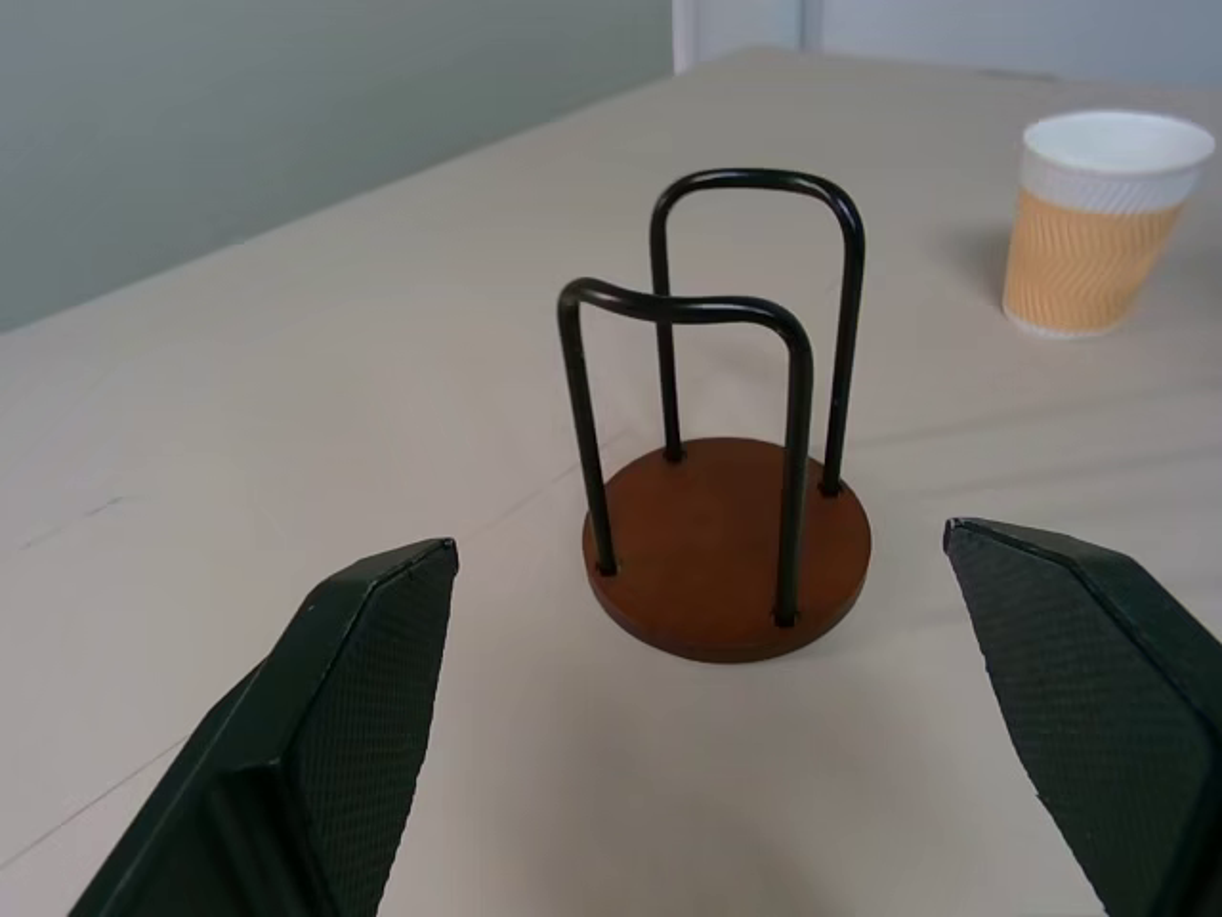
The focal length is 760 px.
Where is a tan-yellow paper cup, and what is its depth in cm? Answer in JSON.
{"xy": [1110, 176], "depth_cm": 30.0}
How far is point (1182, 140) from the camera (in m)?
0.32
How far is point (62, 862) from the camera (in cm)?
22.3
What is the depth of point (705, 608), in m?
0.25
